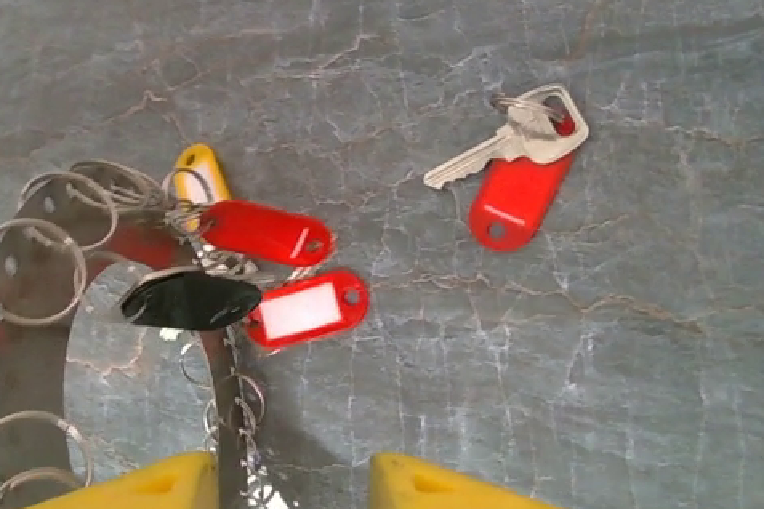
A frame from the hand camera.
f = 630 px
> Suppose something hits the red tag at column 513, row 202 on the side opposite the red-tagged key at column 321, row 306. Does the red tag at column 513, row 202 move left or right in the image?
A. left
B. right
A
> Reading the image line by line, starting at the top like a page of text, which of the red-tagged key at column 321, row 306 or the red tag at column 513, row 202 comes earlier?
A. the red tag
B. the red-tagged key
A
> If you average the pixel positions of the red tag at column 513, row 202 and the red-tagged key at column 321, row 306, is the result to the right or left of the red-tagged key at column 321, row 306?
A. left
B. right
B
